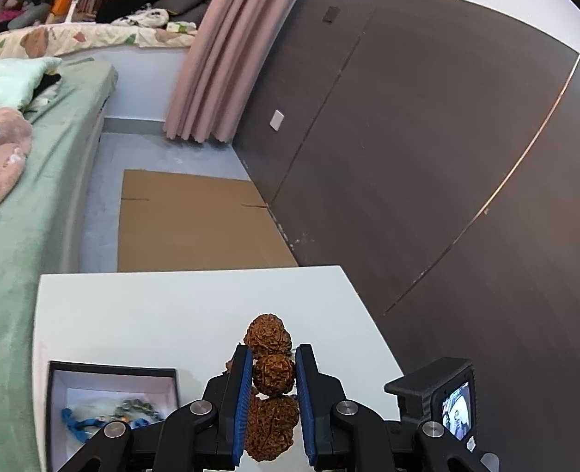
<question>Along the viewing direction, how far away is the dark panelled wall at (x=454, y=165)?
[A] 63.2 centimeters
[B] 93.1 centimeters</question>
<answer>[A]</answer>
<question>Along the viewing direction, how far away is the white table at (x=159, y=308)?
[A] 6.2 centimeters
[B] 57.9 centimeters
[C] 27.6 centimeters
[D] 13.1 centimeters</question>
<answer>[C]</answer>
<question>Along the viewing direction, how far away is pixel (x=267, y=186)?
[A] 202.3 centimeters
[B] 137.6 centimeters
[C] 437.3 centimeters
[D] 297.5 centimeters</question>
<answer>[B]</answer>
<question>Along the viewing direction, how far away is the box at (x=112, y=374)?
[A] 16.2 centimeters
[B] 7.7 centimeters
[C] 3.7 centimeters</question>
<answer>[A]</answer>
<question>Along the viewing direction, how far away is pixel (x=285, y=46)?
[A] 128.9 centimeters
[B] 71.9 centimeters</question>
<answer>[A]</answer>
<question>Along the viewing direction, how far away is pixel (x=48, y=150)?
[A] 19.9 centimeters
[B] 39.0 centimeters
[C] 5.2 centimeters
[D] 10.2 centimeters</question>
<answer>[B]</answer>
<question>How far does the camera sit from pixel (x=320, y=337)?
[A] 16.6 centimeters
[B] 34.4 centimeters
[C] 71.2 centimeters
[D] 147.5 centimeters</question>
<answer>[B]</answer>
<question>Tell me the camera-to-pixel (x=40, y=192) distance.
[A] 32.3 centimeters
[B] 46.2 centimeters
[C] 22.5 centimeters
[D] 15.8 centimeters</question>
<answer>[A]</answer>
